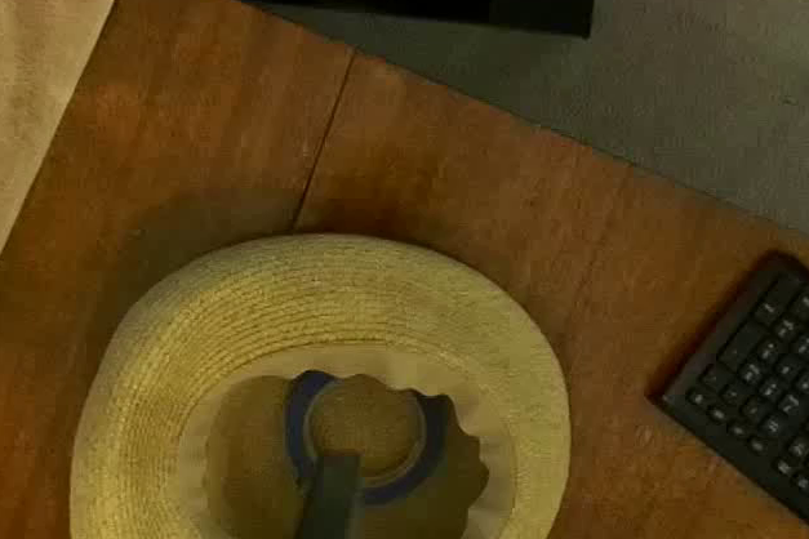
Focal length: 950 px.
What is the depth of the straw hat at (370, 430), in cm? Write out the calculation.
True span ~ 30.1 cm
Edges: (84, 409), (568, 445)
Span in pixels = sqrt((568 - 84)**2 + (445 - 409)**2) = 485 px
Distance = focal length * true span / span in pixels = 950 * 30.1 / 485 = 59.0 cm
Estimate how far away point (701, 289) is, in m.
0.664
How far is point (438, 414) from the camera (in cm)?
64.6
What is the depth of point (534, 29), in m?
1.294
